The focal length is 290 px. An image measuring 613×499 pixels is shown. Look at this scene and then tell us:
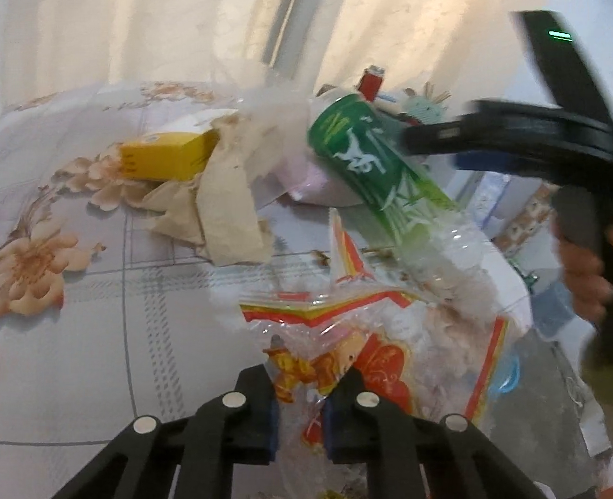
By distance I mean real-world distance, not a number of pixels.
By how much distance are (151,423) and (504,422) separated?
23.5cm

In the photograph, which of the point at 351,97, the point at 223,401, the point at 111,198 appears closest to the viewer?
the point at 223,401

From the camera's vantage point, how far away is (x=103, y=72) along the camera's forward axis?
66.1 centimetres

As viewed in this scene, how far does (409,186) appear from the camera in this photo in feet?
0.66

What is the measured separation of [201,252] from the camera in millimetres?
179

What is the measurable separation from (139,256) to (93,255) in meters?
0.03

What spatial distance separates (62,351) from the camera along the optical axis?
10.0 cm

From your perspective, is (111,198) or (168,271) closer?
(168,271)

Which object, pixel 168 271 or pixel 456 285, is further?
pixel 456 285

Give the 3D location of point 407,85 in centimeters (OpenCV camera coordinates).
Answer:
(48.9, -79.8, 117.7)

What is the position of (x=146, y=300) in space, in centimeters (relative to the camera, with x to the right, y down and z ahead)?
(-8.9, 2.7, 14.1)

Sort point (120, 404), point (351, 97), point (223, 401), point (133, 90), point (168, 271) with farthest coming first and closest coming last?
point (133, 90), point (351, 97), point (168, 271), point (120, 404), point (223, 401)

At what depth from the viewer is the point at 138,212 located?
0.606 feet

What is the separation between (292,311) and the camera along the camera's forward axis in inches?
4.51

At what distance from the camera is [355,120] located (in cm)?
20.6

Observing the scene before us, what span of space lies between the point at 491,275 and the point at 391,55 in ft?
4.23

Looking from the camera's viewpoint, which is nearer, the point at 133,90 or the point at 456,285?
the point at 456,285

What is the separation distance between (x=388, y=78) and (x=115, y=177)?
141.0cm

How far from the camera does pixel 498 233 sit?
1.48m

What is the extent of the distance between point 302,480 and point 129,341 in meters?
0.11

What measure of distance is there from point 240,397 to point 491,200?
1612 millimetres

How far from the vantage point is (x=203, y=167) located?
20.2cm

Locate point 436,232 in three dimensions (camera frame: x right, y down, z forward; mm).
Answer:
(96, -14, 199)
